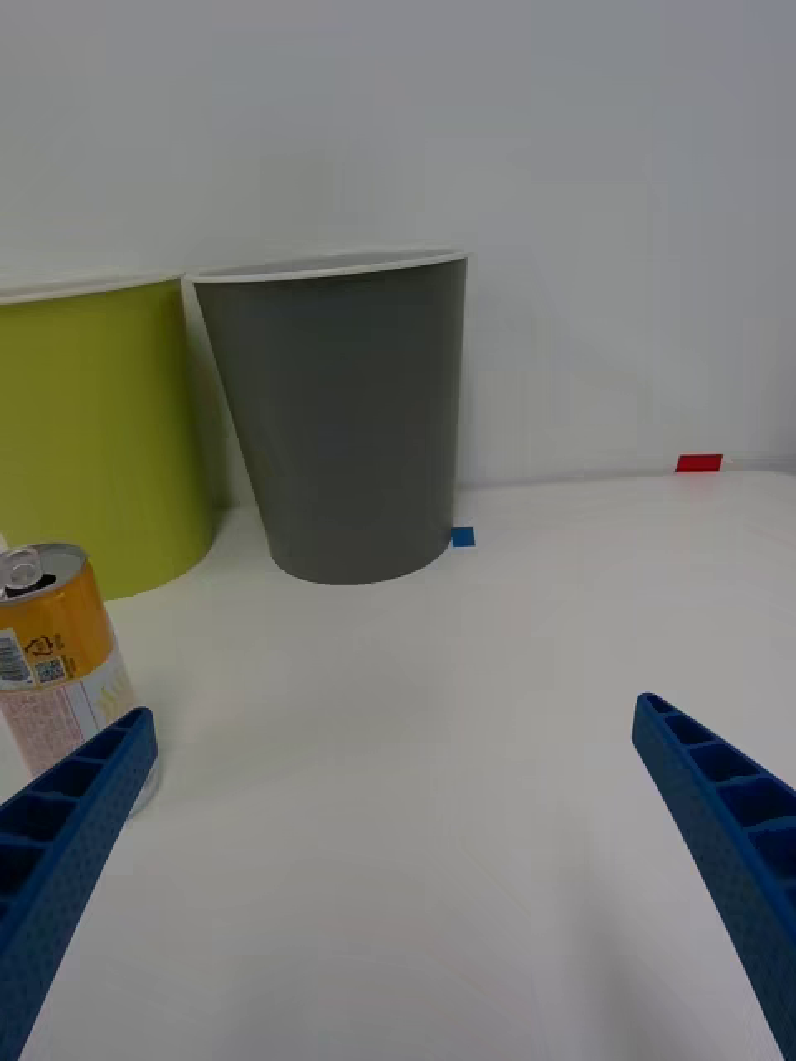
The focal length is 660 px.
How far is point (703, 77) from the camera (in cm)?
50.3
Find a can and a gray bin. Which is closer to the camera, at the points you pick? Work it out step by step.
Can: pixel (62, 668), depth ≈ 27.2 cm
Gray bin: pixel (344, 406), depth ≈ 43.1 cm
Comparison: 27.2 < 43.1
Closer to the camera: can
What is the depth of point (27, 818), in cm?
11.1
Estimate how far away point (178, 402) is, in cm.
49.7
